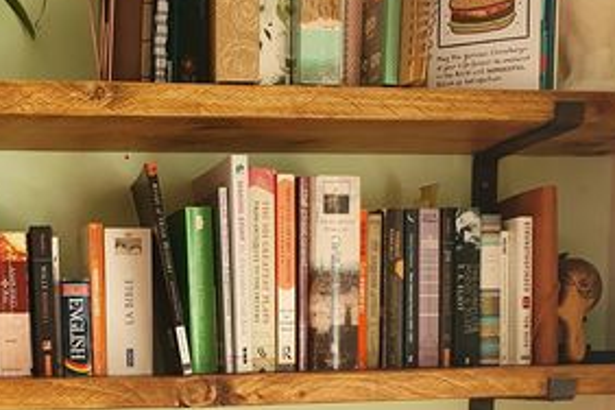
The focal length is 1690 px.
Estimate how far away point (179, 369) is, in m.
1.996
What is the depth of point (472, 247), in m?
2.108
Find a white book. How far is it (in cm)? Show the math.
Location: (238, 243)
Opposite edges: (225, 158), (247, 371)
Size in pixels = √((247 − 225)² + (371 − 158)²) = 214 px
Actual size ≈ 25.6 cm
Distance = focal length × actual size ÷ size in pixels = 1690 × 25.6 ÷ 214 = 202.2 cm
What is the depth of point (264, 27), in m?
2.012
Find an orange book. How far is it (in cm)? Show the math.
Location: (541, 264)
Opposite edges: (535, 188), (548, 363)
Size in pixels = √((548 − 535)² + (363 − 188)²) = 175 px
Actual size ≈ 21.9 cm
Distance = focal length × actual size ÷ size in pixels = 1690 × 21.9 ÷ 175 = 211.5 cm
